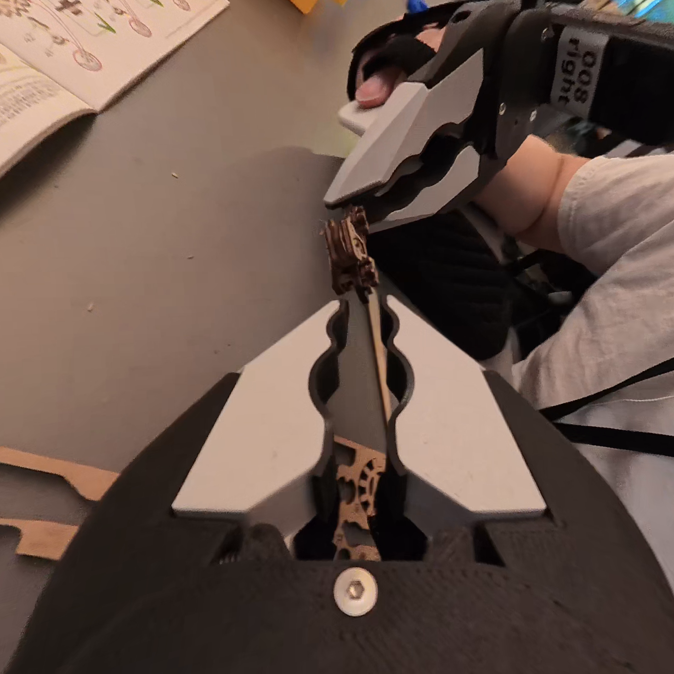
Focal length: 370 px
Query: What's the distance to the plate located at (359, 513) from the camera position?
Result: 0.174 m.
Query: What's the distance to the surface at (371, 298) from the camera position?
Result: 0.234 m.
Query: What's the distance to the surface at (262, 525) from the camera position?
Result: 0.063 m.
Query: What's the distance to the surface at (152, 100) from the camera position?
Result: 0.191 m.
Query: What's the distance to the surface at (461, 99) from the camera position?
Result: 0.173 m.
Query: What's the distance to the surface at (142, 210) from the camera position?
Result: 0.168 m.
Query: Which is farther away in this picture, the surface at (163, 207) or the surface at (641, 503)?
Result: The surface at (641, 503).
